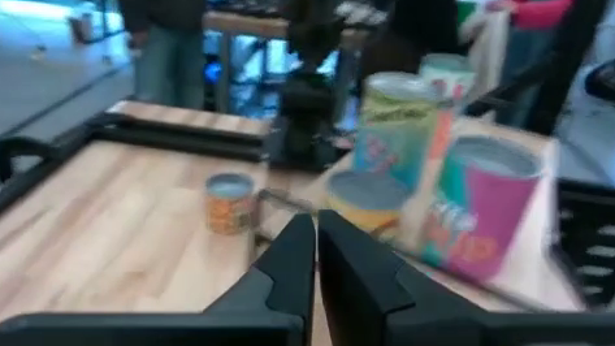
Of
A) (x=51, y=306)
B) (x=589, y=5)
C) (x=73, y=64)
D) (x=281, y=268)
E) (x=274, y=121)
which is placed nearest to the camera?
(x=281, y=268)

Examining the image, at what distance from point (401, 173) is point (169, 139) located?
0.467 metres

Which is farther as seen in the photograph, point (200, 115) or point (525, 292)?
point (200, 115)

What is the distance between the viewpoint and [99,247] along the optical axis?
0.484 m

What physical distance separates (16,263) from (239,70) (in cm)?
251.9

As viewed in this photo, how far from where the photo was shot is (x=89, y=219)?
0.525 metres

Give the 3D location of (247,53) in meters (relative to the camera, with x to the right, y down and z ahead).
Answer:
(-0.418, -0.822, 2.854)

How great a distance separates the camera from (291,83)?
64.7 cm

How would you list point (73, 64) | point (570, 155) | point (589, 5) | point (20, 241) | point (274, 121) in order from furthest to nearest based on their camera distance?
point (73, 64) → point (570, 155) → point (274, 121) → point (589, 5) → point (20, 241)

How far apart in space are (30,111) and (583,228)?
9.272 feet

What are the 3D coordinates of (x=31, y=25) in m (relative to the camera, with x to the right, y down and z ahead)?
(-2.854, -1.527, 4.058)

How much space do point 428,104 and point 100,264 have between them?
0.385 m

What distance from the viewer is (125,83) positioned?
10.063 ft

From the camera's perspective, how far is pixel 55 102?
262.7cm

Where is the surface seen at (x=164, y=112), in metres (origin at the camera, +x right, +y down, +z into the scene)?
(-0.287, -0.121, 0.819)

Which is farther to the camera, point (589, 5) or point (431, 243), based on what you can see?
point (589, 5)

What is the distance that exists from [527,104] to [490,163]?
1.288 feet

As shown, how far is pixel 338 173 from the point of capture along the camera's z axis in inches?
14.07

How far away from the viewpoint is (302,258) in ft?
0.255

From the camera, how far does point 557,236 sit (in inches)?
28.07

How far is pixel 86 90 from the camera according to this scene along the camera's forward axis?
9.335 feet

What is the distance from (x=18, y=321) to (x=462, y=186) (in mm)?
295

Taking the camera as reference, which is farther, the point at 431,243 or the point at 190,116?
the point at 190,116
